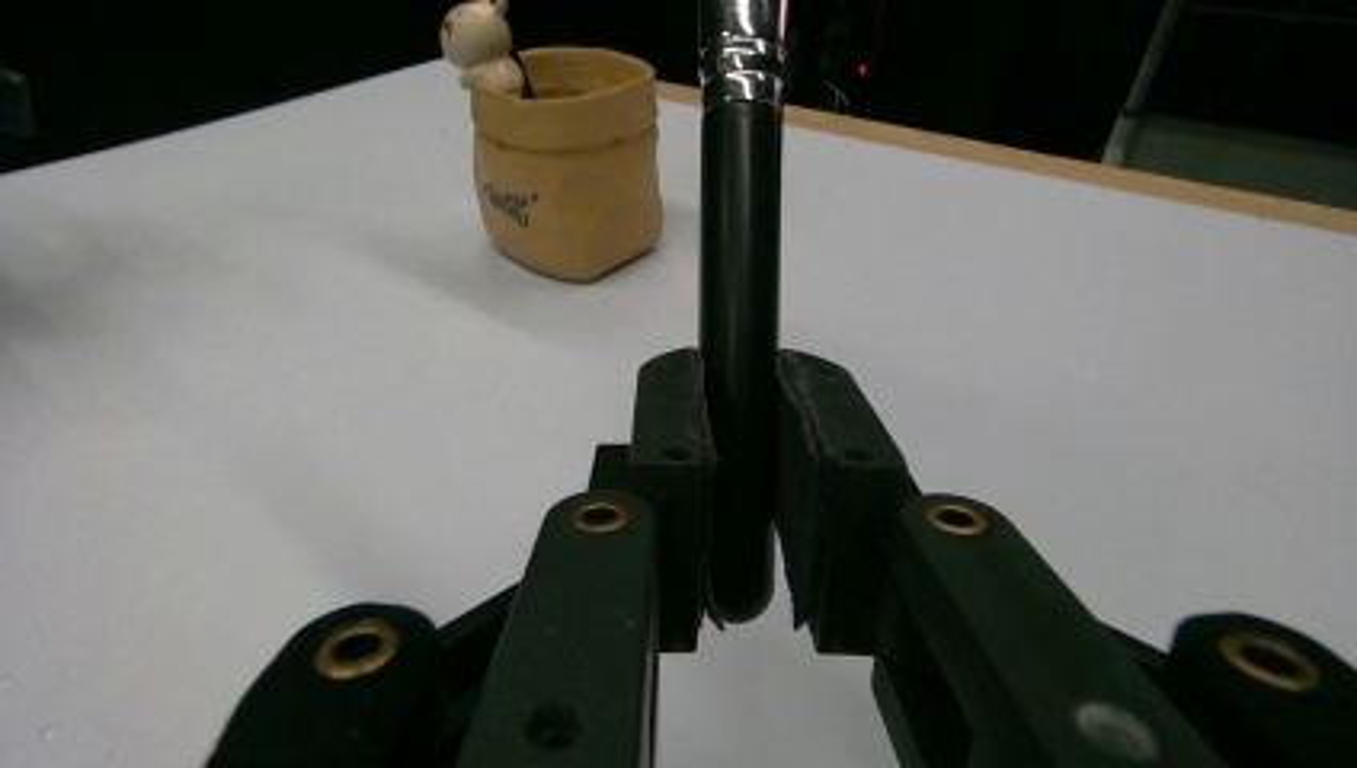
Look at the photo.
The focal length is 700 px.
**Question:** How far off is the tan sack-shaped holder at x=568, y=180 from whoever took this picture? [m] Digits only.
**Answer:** 0.268

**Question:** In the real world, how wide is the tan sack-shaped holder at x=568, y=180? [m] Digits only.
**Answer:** 0.075

